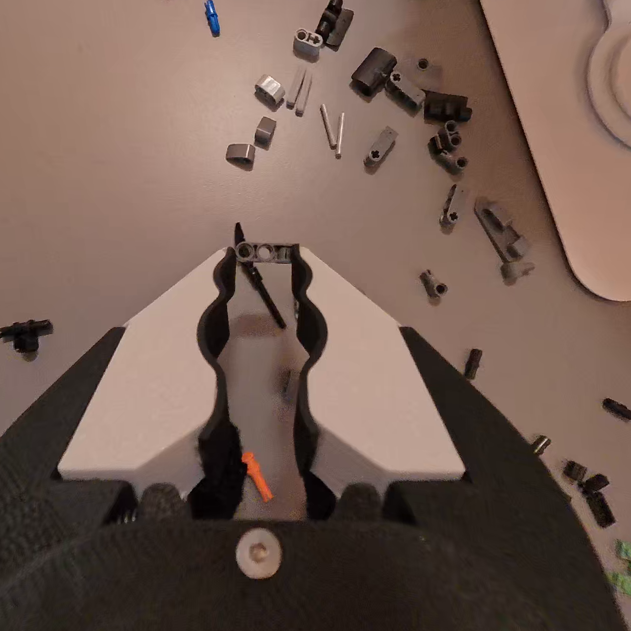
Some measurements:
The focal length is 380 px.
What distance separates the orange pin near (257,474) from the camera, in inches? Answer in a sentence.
The z-distance from the camera to the orange pin near (257,474) is 7.5 in.
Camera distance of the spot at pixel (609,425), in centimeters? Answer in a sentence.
The spot at pixel (609,425) is at a depth of 23.8 cm.
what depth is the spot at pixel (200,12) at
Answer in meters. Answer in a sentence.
The spot at pixel (200,12) appears at a camera distance of 0.193 m.
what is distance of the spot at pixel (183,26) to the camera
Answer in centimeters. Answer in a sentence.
The spot at pixel (183,26) has a depth from the camera of 19.0 cm.
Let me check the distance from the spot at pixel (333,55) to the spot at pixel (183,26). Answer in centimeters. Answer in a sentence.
Taking depth into account, the spot at pixel (333,55) and the spot at pixel (183,26) are 8.5 cm apart.
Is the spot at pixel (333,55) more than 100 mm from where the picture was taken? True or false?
true
